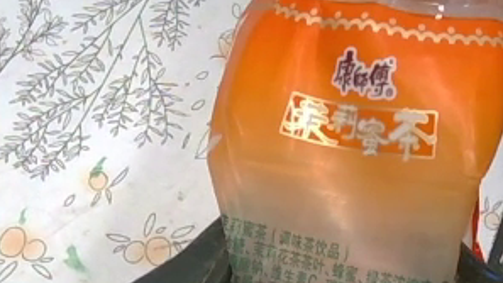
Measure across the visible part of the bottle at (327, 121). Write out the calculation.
Physical span ≈ 4.4 cm
Endpoints: (217, 100), (494, 153)
Span in pixels = sqrt((494 - 217)^2 + (153 - 100)^2) = 282 px
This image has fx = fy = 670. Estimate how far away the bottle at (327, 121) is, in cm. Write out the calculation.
Distance from the camera = focal length * physical span / span in pixels = 670 * 4.4 / 282 = 10.5 cm
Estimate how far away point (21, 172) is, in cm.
29.2
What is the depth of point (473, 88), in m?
0.095
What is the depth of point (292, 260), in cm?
9.7
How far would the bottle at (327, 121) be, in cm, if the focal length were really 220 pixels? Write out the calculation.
Distance from the camera = focal length * physical span / span in pixels = 220 * 4.4 / 282 = 3.4 cm
